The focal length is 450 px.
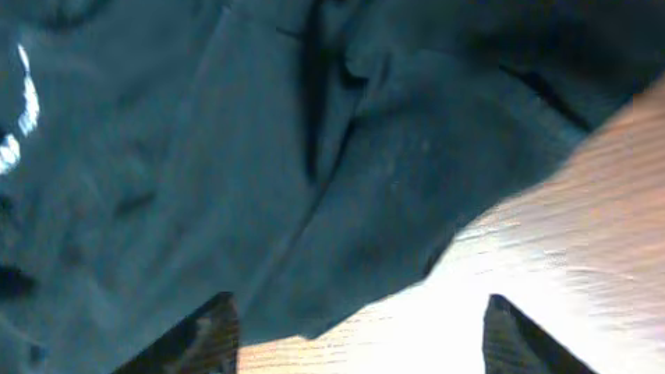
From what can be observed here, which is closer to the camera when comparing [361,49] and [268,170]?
[361,49]

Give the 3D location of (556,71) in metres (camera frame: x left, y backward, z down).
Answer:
(-0.083, -0.159, -0.042)

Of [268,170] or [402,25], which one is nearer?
[402,25]

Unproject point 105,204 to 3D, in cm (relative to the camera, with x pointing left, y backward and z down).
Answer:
(14.6, -30.1, 1.1)

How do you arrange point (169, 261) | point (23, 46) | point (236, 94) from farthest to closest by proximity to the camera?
1. point (23, 46)
2. point (169, 261)
3. point (236, 94)

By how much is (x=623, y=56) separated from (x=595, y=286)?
0.085 metres

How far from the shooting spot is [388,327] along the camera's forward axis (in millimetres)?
213

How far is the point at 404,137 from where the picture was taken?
18.9 centimetres

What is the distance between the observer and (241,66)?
0.725 ft

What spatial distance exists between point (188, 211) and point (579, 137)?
19.8 cm

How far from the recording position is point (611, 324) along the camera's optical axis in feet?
0.541

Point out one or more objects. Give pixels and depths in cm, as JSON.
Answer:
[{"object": "black shirt", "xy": [269, 124], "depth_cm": 21.8}]

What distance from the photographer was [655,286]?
156 millimetres

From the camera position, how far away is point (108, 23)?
273mm

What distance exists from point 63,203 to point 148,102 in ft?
0.372

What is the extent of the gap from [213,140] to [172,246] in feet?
0.232

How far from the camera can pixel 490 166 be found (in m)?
0.174

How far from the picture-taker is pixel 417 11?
181mm
